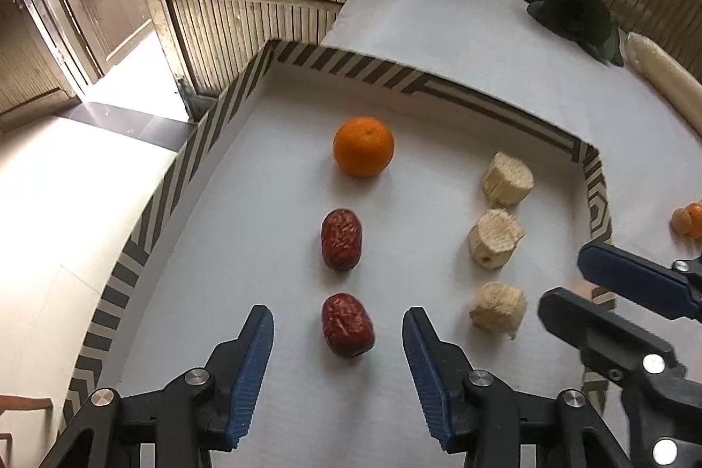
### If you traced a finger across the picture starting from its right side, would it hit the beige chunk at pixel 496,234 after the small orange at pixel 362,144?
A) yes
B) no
B

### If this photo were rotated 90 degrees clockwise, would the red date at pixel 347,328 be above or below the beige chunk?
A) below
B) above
B

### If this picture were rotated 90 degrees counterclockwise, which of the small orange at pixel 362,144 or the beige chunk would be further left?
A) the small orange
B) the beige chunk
A

